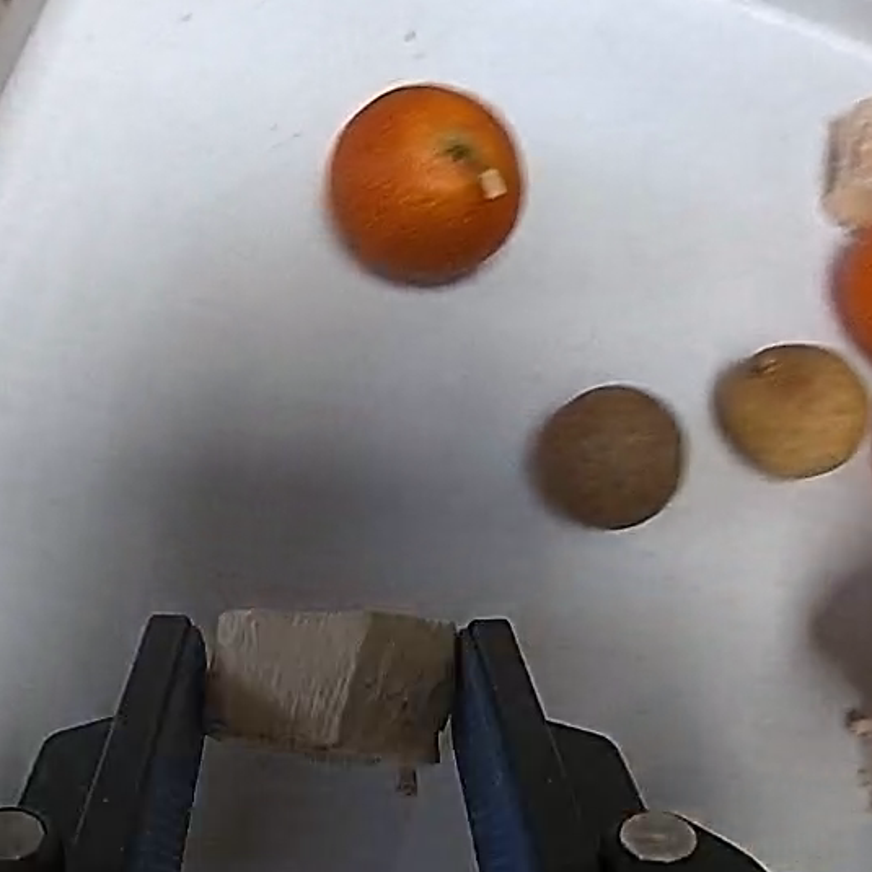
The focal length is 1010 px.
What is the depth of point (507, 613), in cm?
15.0
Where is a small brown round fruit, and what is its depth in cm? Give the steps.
Pixel: (612, 447)
Opposite edges: (607, 385), (607, 528)
Size in the image = 528 − 385 = 143 px
Actual size ≈ 2.2 cm
Depth = focal length × actual size ÷ size in the image = 1010 × 2.2 ÷ 143 = 15.5 cm
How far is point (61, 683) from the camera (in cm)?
13.8
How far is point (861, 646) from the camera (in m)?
0.154
